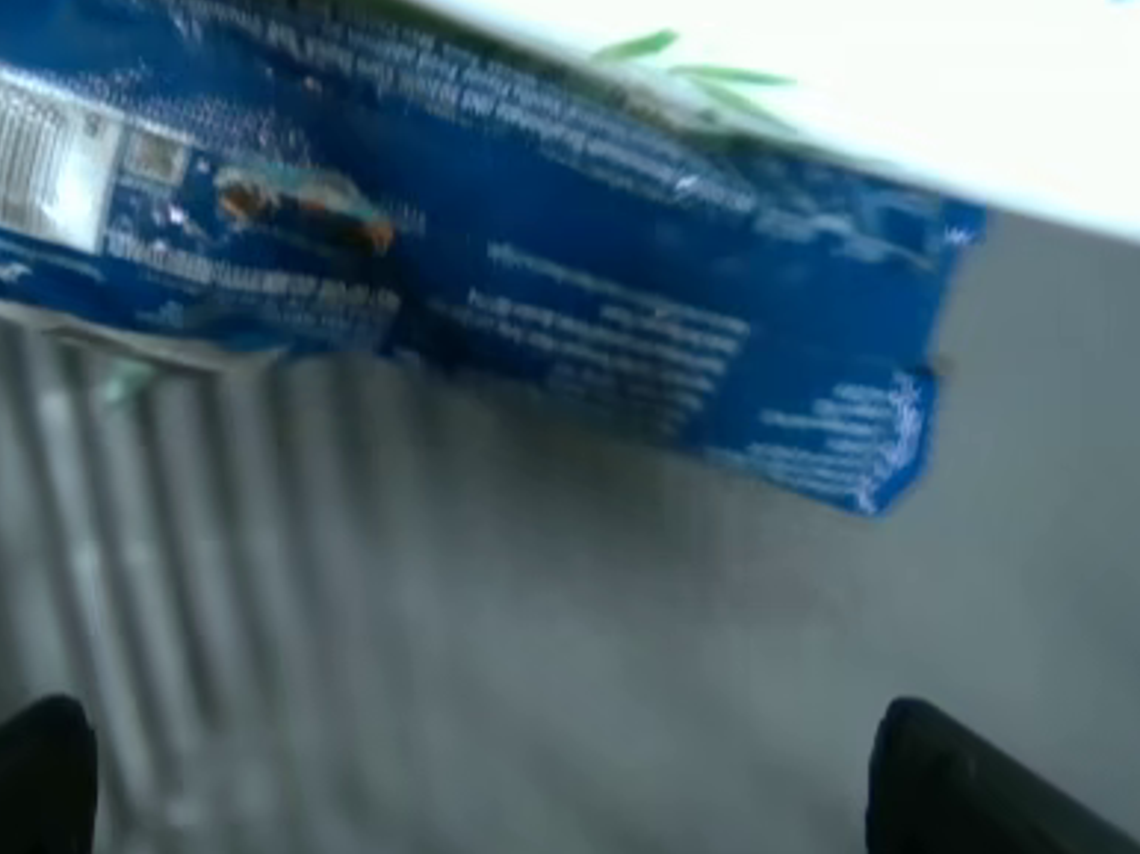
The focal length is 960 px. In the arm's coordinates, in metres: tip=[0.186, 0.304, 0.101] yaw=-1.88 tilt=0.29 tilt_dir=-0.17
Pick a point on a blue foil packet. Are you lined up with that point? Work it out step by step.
Blue foil packet: pixel (128, 140)
Going straight down, the gripper lands at: (485, 528)
Gap right in the picture ≈ -0.042 m
Gap up in the picture ≈ 0.062 m
Picture right, in the arm's axes = (cos(yaw), sin(yaw)) = (cos(-1.88), sin(-1.88)) = (-0.304, -0.953)
Picture up, in the arm's axes = (-sin(yaw), cos(yaw)) = (0.953, -0.304)
Move = gap right × picture right + gap up × picture up = -0.042 × (-0.304, -0.953) + 0.062 × (0.953, -0.304) = (0.072, 0.021) m
Target = tip + move = (0.186, 0.304) + (0.072, 0.021) = (0.258, 0.325) m
Length of the move = √(0.072² + 0.021²) = 0.075 m
Lined up (within 0.02 m)? 0.075 ≥ 0.02, so no
